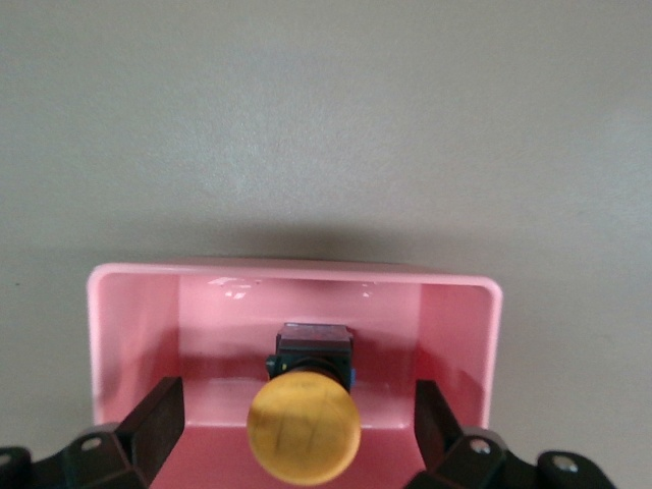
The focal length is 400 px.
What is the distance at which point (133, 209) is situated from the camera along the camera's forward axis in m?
0.199

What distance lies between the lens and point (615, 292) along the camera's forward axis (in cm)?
22.1

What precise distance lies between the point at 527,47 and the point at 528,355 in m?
0.166

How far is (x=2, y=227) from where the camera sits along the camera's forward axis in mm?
196

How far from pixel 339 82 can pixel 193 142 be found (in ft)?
0.261

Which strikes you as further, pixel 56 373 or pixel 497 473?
pixel 56 373

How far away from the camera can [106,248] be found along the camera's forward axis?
20.0cm

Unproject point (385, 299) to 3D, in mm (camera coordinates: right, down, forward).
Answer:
(30, 28, 211)

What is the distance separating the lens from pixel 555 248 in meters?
0.216

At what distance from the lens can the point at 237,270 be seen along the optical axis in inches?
5.74

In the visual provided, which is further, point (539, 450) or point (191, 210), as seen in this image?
point (539, 450)

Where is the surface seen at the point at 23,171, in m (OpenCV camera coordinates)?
(-0.151, -0.037, 0.193)

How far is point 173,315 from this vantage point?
19.8 centimetres

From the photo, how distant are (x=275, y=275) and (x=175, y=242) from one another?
8.4 cm

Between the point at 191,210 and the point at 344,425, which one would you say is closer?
the point at 344,425

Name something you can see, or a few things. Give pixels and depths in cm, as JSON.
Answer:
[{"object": "box", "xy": [458, 336], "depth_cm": 17.0}]

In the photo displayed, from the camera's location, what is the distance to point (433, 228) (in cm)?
21.0

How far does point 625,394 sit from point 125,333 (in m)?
0.270
